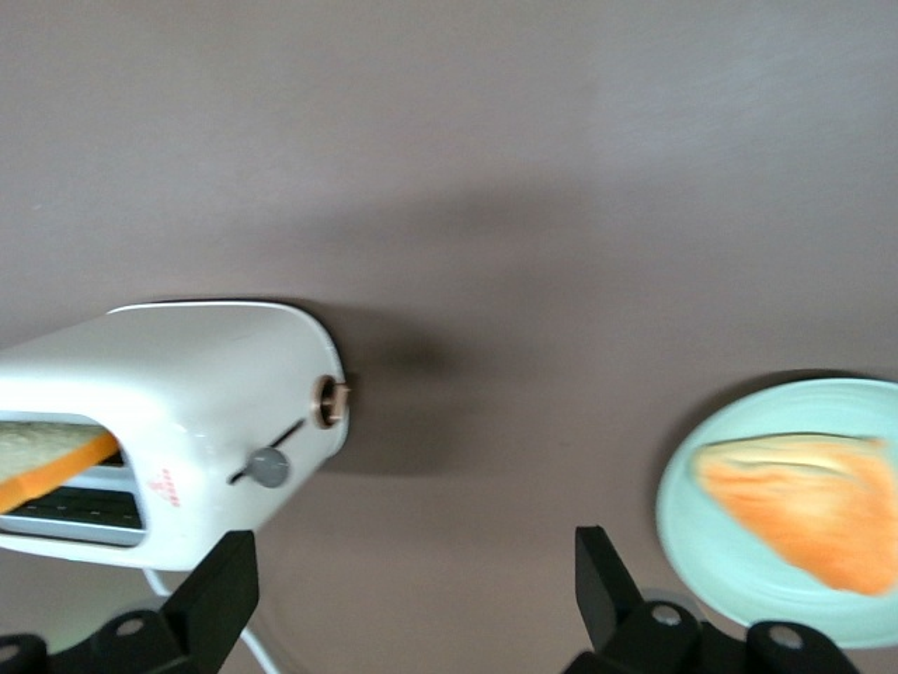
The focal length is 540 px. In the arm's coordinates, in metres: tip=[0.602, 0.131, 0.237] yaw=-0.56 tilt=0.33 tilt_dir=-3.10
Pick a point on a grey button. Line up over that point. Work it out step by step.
Grey button: pixel (270, 468)
Spot straight below the gripper: (536, 309)
Error right in the picture ≈ -0.126 m
Error up in the picture ≈ -0.059 m
Picture right, in the arm's axes = (cos(yaw), sin(yaw)) = (cos(-0.56), sin(-0.56)) = (0.847, -0.531)
Picture up, in the arm's axes = (-sin(yaw), cos(yaw)) = (0.531, 0.847)
Move = error right × picture right + error up × picture up = -0.126 × (0.847, -0.531) + (-0.059) × (0.531, 0.847) = (-0.138, 0.017) m
Target = tip + move = (0.602, 0.131) + (-0.138, 0.017) = (0.464, 0.148) m
Distance to move = √((-0.138)² + 0.017²) = 0.139 m
Lined up already (within 0.02 m)? 0.139 ≥ 0.02, so no
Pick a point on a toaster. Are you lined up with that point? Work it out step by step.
Toaster: pixel (181, 406)
Spot straight below the gripper: (536, 309)
Error right in the picture ≈ -0.161 m
Error up in the picture ≈ -0.017 m
Picture right, in the arm's axes = (cos(yaw), sin(yaw)) = (cos(-0.56), sin(-0.56)) = (0.847, -0.531)
Picture up, in the arm's axes = (-sin(yaw), cos(yaw)) = (0.531, 0.847)
Move = error right × picture right + error up × picture up = -0.161 × (0.847, -0.531) + (-0.017) × (0.531, 0.847) = (-0.145, 0.071) m
Target = tip + move = (0.602, 0.131) + (-0.145, 0.071) = (0.457, 0.202) m
Distance to move = √((-0.145)² + 0.071²) = 0.161 m
Lined up (within 0.02 m)? 0.161 ≥ 0.02, so no
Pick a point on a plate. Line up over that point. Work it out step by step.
Plate: pixel (700, 560)
Spot straight below the gripper: (536, 309)
Error right in the picture ≈ 0.124 m
Error up in the picture ≈ -0.179 m
Picture right, in the arm's axes = (cos(yaw), sin(yaw)) = (cos(-0.56), sin(-0.56)) = (0.847, -0.531)
Picture up, in the arm's axes = (-sin(yaw), cos(yaw)) = (0.531, 0.847)
Move = error right × picture right + error up × picture up = 0.124 × (0.847, -0.531) + (-0.179) × (0.531, 0.847) = (0.010, -0.217) m
Target = tip + move = (0.602, 0.131) + (0.010, -0.217) = (0.612, -0.086) m
Distance to move = √(0.010² + (-0.217)²) = 0.217 m
Lined up already (within 0.02 m)? 0.217 ≥ 0.02, so no
